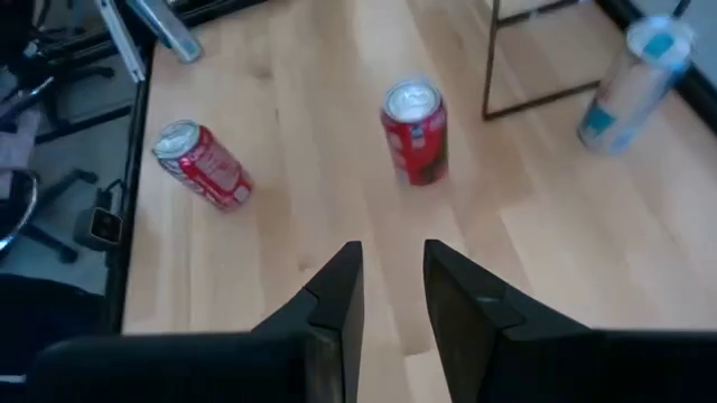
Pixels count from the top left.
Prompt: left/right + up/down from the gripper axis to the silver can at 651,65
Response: 22.7 centimeters right and 5.6 centimeters up

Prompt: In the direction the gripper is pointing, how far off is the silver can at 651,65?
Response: About 22.0 centimeters

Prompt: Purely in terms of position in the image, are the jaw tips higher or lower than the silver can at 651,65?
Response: Lower

